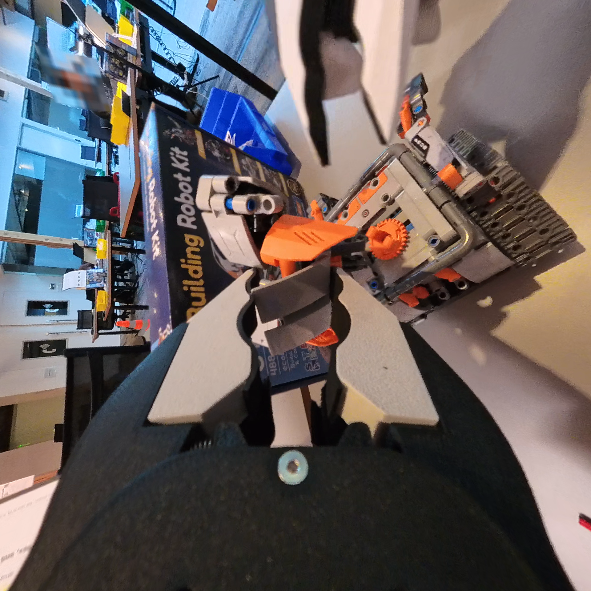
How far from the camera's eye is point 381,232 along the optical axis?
7.11 inches

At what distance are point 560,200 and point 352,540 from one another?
273mm

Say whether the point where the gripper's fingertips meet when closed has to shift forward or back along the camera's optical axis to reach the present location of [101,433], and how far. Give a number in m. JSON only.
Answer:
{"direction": "back", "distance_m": 0.093}

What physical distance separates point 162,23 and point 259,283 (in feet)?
4.68

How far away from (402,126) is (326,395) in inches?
12.63

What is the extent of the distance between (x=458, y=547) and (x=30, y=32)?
8435 mm

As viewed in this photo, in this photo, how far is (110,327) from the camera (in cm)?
457.1

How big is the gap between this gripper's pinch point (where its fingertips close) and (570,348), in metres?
0.22

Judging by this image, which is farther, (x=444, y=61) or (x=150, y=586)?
(x=444, y=61)

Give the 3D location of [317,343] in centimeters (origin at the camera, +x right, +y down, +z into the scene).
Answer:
(1.5, 3.3, 16.9)

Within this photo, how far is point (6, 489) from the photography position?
3.75 m

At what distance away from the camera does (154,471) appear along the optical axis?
49 millimetres

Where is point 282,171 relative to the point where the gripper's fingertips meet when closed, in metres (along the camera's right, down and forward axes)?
(-0.022, -0.199, 0.279)

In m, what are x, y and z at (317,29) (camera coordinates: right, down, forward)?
(0.012, -0.151, 0.141)

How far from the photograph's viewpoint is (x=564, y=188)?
0.19 m

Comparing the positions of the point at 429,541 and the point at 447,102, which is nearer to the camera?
the point at 429,541

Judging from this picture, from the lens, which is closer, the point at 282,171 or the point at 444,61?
the point at 444,61

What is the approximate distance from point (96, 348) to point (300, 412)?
997mm

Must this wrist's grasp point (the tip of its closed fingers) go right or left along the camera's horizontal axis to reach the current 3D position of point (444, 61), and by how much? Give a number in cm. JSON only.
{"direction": "right", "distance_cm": 15.5}

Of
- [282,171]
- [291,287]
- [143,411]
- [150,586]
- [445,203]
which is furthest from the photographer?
[282,171]

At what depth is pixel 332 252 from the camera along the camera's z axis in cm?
14.7

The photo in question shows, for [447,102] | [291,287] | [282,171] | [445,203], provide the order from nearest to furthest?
[291,287] → [445,203] → [447,102] → [282,171]

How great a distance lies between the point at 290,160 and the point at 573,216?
1.263ft

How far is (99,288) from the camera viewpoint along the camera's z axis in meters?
4.02

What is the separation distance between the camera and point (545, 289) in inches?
7.77

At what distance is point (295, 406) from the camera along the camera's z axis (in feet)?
1.35

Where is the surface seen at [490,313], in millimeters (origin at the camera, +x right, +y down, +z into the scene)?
(175, 16, 223)
